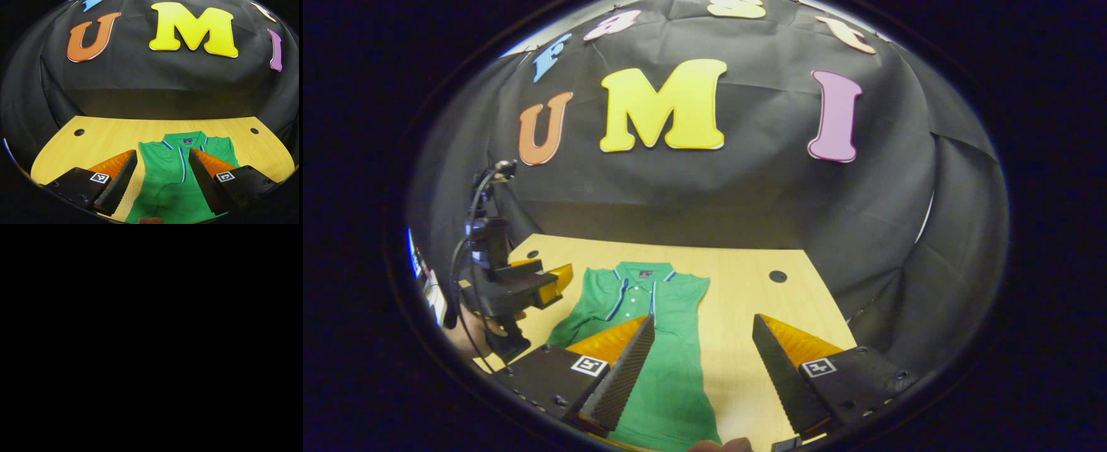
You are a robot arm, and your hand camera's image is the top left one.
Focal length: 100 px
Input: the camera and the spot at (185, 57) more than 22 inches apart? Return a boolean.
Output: false
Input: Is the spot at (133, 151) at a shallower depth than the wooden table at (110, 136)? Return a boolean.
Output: true
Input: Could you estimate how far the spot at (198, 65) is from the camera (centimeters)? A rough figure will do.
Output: 27 centimeters
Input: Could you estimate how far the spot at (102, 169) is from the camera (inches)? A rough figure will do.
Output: 3 inches
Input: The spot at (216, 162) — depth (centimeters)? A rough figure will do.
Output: 8 centimeters
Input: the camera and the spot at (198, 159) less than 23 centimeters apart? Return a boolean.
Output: true
